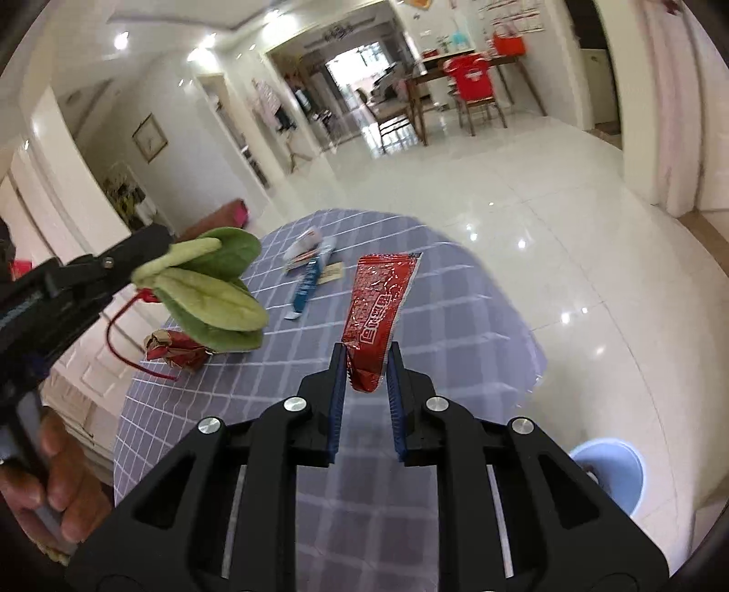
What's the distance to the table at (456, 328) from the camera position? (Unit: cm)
~18 centimetres
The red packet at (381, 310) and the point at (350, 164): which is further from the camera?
the point at (350, 164)
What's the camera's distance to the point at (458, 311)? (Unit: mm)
~189 millimetres
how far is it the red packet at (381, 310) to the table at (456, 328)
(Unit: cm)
~8 centimetres
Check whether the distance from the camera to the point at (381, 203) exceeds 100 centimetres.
yes
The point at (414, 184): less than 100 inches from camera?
yes
